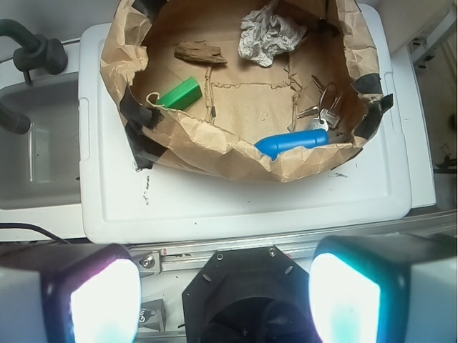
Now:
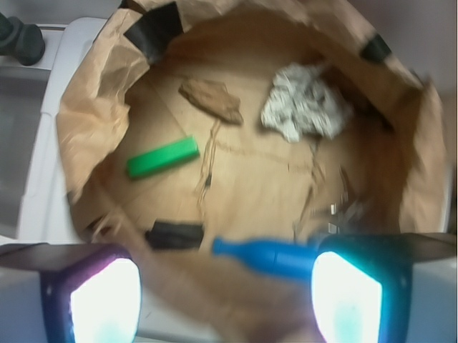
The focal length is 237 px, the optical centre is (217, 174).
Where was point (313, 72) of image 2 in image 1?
[267, 10]
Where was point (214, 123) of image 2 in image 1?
[206, 70]
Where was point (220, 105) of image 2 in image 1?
[207, 54]
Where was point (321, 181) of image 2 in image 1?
[300, 91]
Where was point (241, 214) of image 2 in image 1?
[245, 130]
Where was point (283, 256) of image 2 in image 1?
[283, 144]
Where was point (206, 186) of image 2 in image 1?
[213, 115]
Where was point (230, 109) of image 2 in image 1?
[215, 55]
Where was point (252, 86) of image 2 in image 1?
[226, 36]
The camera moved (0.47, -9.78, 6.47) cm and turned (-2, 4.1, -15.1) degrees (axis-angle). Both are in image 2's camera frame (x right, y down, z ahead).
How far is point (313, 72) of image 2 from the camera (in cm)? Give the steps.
Match in image 1: (267, 10)
Lens distortion: too large to triangulate
Estimated depth ≈ 21.8 cm
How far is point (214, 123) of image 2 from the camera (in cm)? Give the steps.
Match in image 1: (206, 70)
Lens distortion: small
Corrected for the turn = (206, 70) rotated by (2, -4.1, 15.1) degrees = (218, 58)
Shift in y = 58 - 123 = -65 px
Pixels from centre = 58 - 174 = -116 px
Depth = (focal length * move down - pixels from centre * move ahead) / shift = (237 * (-9.78) - (-116) * 6.47) / (-65) = (-2317.86 - (-750.52)) / (-65) = -1567.34 / (-65) = 24.1 cm
